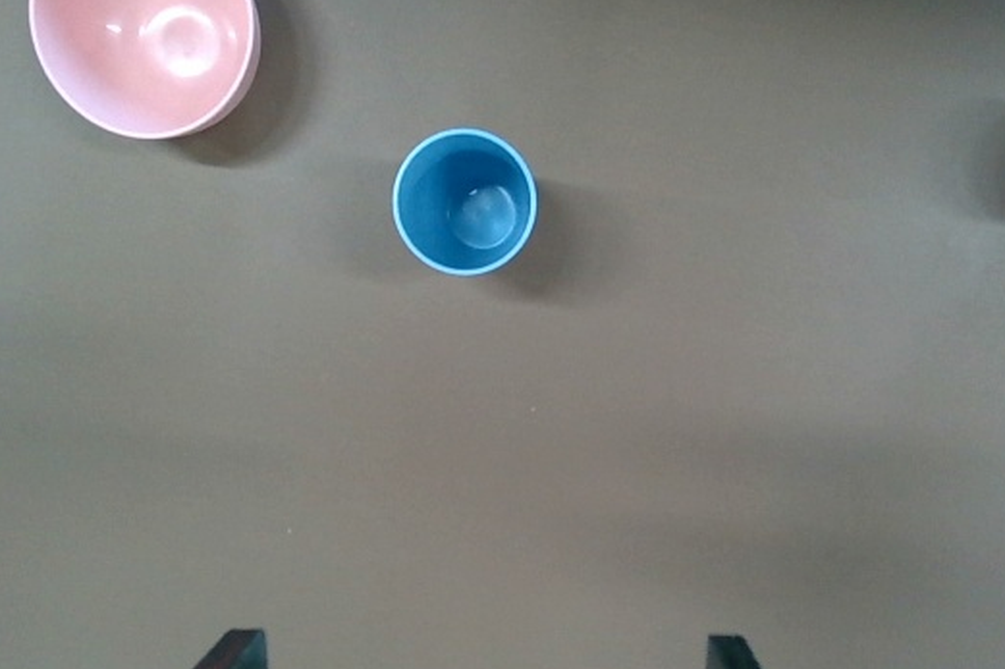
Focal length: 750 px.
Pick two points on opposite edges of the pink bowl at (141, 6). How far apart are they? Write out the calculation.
Physical span ~ 13.0 cm
Edges: (31, 26), (257, 26)
Span in pixels = 257 - 31 = 226 px
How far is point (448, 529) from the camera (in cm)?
55.4
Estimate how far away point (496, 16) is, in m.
0.494
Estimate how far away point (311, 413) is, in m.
0.541
